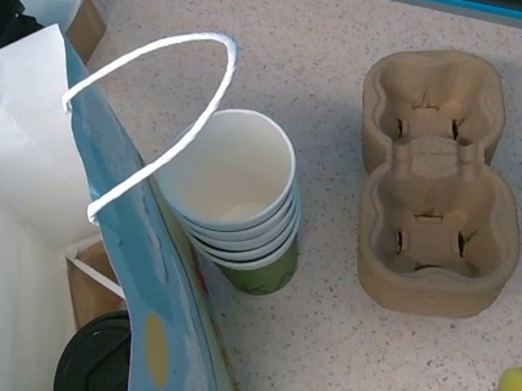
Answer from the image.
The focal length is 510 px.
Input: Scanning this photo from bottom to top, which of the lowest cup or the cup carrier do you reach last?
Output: the cup carrier
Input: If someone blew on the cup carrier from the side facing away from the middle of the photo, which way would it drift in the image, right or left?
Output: left
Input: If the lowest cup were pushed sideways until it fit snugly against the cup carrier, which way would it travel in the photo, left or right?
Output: right
